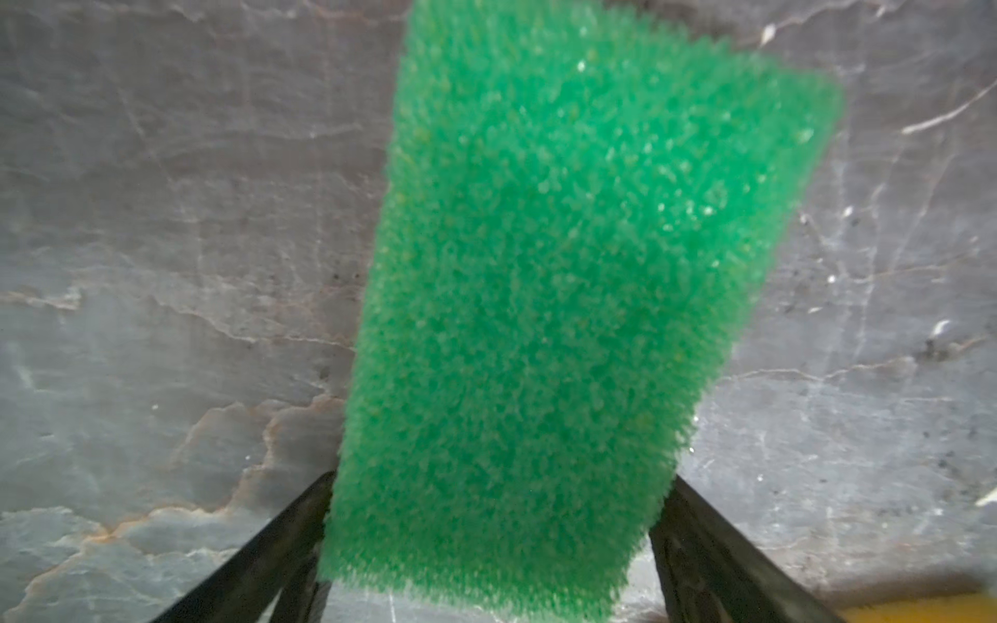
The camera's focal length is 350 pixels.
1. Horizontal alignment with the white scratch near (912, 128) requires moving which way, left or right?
right
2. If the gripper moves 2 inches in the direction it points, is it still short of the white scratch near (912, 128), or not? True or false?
false
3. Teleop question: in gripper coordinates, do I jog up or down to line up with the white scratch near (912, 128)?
up
